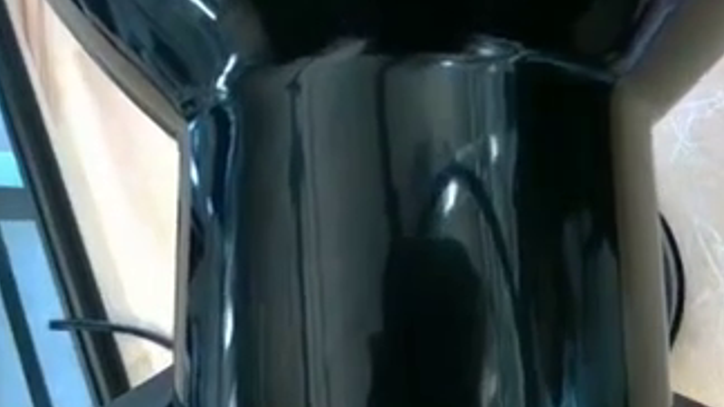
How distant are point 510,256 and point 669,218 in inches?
10.78

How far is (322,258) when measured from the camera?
72 mm

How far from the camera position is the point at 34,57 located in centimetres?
52.8

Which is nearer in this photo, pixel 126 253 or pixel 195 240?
pixel 195 240

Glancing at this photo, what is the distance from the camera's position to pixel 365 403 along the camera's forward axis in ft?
0.22

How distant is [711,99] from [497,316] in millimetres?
282

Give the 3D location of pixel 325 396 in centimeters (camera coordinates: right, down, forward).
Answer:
(-0.4, 1.9, 6.9)

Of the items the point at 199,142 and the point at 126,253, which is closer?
the point at 199,142

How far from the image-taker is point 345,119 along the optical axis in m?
0.07

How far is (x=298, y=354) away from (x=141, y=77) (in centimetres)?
3.9

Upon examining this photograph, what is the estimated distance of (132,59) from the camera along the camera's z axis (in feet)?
0.28

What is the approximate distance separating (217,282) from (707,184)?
11.19 inches

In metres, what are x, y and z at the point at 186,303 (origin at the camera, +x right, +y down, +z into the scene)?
(-0.020, 0.011, 0.081)

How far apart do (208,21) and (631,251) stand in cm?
5.1

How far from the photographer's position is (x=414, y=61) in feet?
0.24

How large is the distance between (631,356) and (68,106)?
50.1 centimetres

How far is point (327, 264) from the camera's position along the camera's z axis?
71 millimetres

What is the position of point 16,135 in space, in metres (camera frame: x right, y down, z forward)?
(-0.250, -0.049, 0.515)

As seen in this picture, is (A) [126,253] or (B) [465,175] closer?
(B) [465,175]

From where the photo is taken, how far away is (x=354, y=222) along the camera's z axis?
0.07 metres

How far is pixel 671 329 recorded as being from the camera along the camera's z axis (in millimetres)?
314
